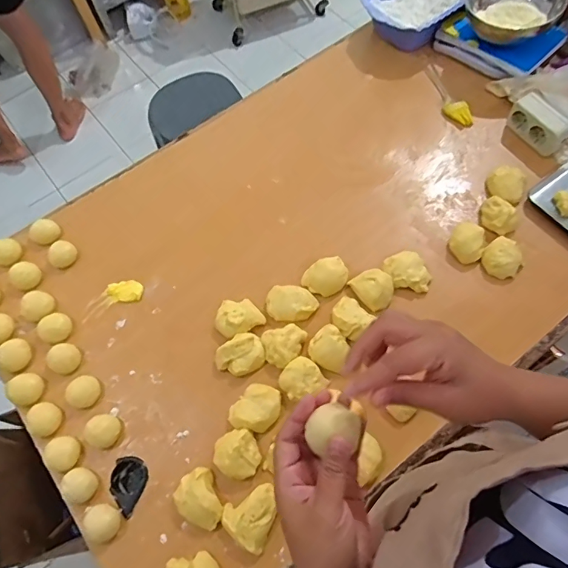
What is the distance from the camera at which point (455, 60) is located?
90.4cm

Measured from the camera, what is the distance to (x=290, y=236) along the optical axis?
77.6 centimetres

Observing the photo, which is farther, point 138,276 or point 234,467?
point 138,276

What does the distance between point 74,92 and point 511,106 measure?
1.828 metres

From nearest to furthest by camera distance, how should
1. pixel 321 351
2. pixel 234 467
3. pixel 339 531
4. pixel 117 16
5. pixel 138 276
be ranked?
pixel 339 531, pixel 234 467, pixel 321 351, pixel 138 276, pixel 117 16

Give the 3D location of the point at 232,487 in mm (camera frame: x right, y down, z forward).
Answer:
(-71, 284, 601)

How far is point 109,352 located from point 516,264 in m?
0.657

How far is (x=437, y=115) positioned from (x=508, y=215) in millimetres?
285

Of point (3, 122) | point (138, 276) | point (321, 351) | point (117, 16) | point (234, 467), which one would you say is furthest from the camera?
point (117, 16)

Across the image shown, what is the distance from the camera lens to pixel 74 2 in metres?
2.112

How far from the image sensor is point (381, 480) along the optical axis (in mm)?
567

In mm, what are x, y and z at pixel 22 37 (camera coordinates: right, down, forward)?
(-927, -870, 1721)

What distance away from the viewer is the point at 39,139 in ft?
7.182

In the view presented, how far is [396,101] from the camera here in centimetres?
90.0

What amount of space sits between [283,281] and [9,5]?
1.576 meters

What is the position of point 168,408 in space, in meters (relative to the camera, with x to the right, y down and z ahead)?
(-0.171, 0.187, 0.660)

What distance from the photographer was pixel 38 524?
1026 millimetres

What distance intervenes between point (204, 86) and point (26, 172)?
1050mm

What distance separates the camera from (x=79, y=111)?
203.5 centimetres

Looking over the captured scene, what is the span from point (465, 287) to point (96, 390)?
23.50 inches

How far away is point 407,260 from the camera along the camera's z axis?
699 millimetres

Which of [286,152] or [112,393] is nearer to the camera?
[112,393]

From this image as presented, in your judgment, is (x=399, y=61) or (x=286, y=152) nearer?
(x=286, y=152)
